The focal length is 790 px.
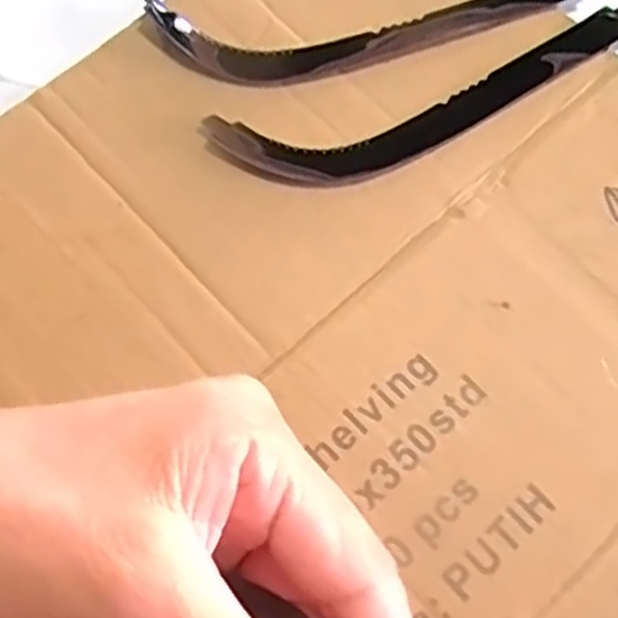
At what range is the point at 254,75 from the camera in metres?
0.369

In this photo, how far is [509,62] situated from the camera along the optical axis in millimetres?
381

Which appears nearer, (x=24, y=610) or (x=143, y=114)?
(x=24, y=610)

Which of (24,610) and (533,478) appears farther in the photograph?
(533,478)

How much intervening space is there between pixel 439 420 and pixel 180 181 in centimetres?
15.2

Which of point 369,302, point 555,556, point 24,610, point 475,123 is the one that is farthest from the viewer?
point 475,123

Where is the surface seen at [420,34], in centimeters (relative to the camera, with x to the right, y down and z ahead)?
(5.3, -13.0, 38.4)

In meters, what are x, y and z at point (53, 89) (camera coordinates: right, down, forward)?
(-0.118, -0.101, 0.363)

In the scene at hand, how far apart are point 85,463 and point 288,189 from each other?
0.738 feet

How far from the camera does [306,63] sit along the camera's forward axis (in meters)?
0.376

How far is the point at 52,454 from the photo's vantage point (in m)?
0.143

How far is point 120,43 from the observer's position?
37.5 centimetres

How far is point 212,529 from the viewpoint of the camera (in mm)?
147

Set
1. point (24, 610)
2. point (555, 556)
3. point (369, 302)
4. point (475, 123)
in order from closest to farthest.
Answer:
point (24, 610) < point (555, 556) < point (369, 302) < point (475, 123)

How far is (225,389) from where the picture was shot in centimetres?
15.7

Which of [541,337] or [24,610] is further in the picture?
[541,337]

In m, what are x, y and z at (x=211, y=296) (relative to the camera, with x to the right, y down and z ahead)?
(-0.041, -0.005, 0.331)

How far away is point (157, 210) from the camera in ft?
1.131

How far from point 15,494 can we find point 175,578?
0.032 m

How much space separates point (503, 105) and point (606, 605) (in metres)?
0.219

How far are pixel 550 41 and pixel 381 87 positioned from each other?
0.085 m

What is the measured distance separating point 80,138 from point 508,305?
0.661ft

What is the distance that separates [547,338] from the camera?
0.332 meters
